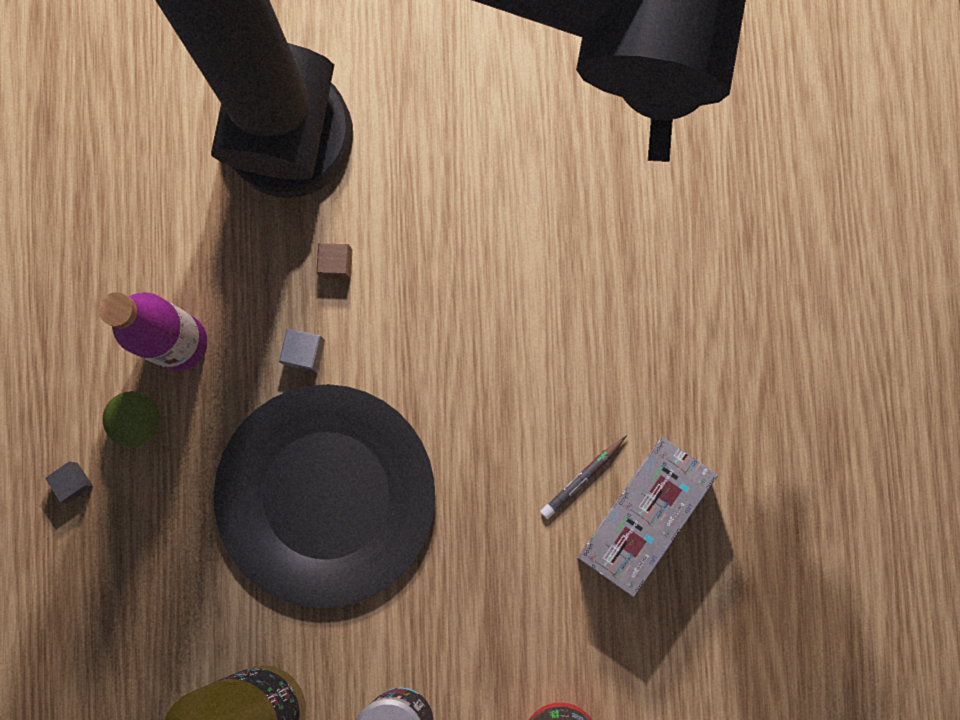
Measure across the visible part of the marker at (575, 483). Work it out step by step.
Actual size ≈ 11.5 cm
Endpoints: (543, 515), (626, 435)
Size in the image = √((626 − 543)² + (515 − 435)²) = 115 px
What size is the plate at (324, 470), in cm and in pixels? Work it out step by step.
Actual size ≈ 22.3 cm
Endpoints: (324, 384), (324, 607)
Size in the image = 607 − 384 = 223 px
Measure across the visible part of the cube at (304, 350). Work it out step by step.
Actual size ≈ 3.9 cm
Endpoints: (283, 346), (321, 354)
Size in the image = √((321 − 283)² + (354 − 346)²) = 39 px
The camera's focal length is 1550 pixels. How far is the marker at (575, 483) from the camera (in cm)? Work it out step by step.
Distance from the camera = focal length × actual size / size in the image = 1550 × 11.5 / 115 = 155.0 cm
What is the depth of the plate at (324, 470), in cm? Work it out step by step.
Distance from the camera = focal length × actual size / size in the image = 1550 × 22.3 / 223 = 155.0 cm
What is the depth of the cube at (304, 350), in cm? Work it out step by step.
Distance from the camera = focal length × actual size / size in the image = 1550 × 3.9 / 39 = 155.0 cm
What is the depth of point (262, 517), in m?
1.566
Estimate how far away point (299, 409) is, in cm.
157.1
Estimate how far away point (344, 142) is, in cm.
157.8
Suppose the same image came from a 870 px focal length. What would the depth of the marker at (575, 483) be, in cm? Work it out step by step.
Distance from the camera = focal length × actual size / size in the image = 870 × 11.5 / 115 = 87.0 cm
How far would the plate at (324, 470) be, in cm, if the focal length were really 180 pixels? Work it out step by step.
Distance from the camera = focal length × actual size / size in the image = 180 × 22.3 / 223 = 18.0 cm
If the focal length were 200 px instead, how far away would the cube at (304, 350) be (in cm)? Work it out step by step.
Distance from the camera = focal length × actual size / size in the image = 200 × 3.9 / 39 = 20.0 cm
